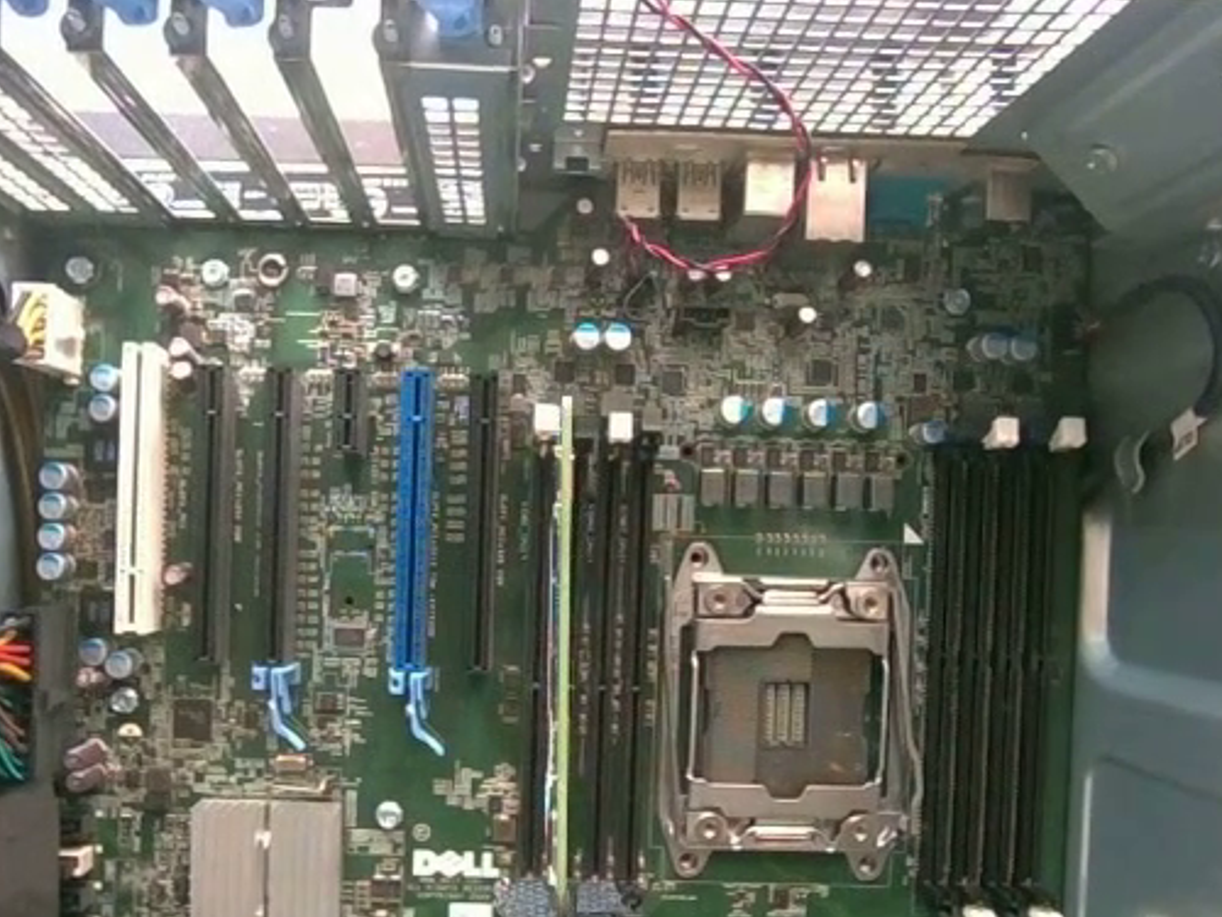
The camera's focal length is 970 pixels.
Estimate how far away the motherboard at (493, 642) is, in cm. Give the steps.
Physical size ~ 30.5 cm
Endpoints: (81, 650), (1070, 633)
Apparent size = sqrt((1070 - 81)**2 + (650 - 633)**2) = 989 px
Distance = focal length * physical size / apparent size = 970 * 30.5 / 989 = 29.9 cm
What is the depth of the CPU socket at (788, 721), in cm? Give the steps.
Physical size ~ 8.4 cm
Endpoints: (785, 852), (793, 578)
Apparent size = sqrt((793 - 785)**2 + (852 - 578)**2) = 274 px
Distance = focal length * physical size / apparent size = 970 * 8.4 / 274 = 29.7 cm
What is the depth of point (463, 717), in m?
0.30
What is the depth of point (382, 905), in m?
0.30
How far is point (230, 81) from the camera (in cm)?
20.0
